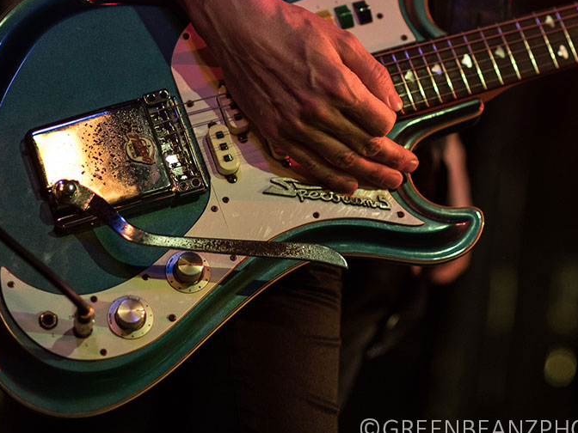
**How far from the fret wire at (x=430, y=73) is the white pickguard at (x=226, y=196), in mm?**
about 185 mm

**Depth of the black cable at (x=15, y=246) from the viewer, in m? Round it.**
about 0.60 m

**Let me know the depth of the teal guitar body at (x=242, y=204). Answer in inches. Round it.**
about 27 in

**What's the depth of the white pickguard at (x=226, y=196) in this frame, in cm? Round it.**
about 67 cm

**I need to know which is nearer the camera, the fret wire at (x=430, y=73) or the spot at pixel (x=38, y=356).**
the spot at pixel (x=38, y=356)

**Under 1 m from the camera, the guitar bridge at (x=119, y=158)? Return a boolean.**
true

